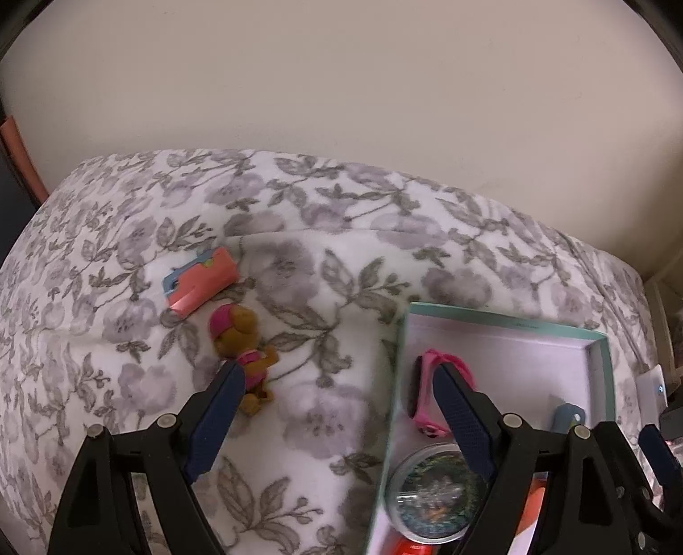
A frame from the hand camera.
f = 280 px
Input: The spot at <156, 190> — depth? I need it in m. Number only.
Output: 0.318
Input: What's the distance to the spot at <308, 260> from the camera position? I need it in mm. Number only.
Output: 242
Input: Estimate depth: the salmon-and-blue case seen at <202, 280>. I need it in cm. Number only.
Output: 21.2
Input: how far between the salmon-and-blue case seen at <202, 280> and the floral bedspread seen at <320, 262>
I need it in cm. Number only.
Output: 10.4
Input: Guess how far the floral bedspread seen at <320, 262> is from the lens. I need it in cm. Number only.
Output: 24.3
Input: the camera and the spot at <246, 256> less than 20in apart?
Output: yes
